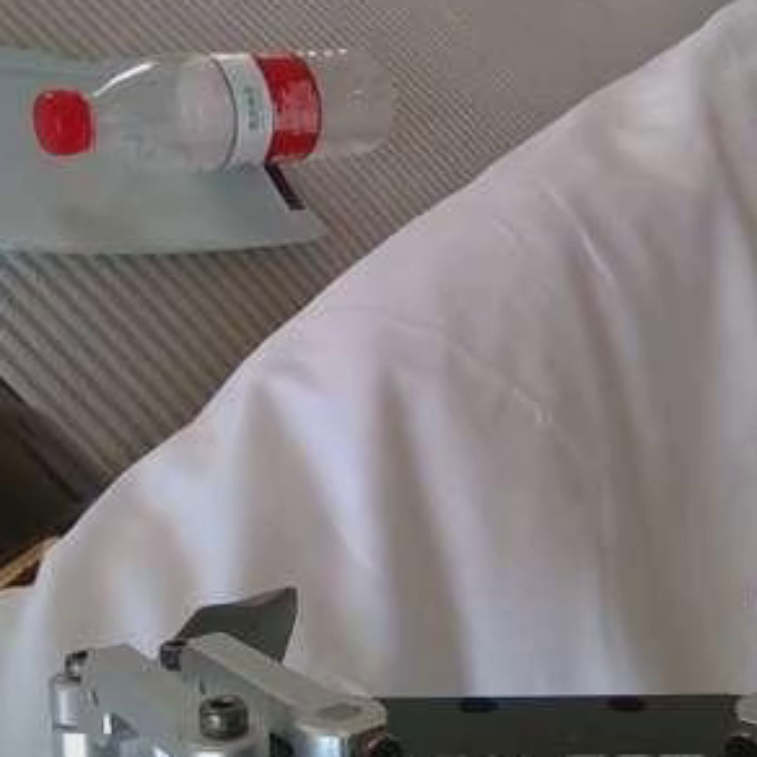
For my lab report, what is the width of the bottle at pixel (203, 112)?
62mm wide.

I'd like the real length of the bottle at pixel (203, 112), please.
I'd put the bottle at pixel (203, 112) at 209mm.

The bottle at pixel (203, 112) — depth?
Approximately 548mm.

